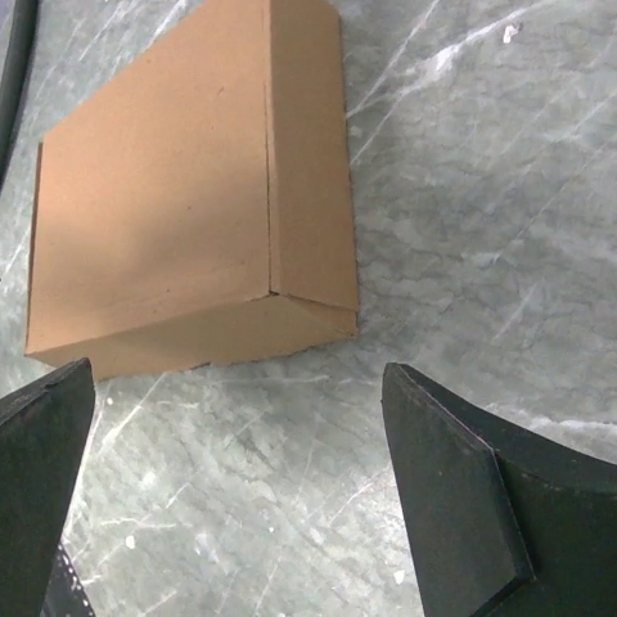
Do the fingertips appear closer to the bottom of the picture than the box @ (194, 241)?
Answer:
yes
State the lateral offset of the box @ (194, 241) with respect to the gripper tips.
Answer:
29 mm to the left
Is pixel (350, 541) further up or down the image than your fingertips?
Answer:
down
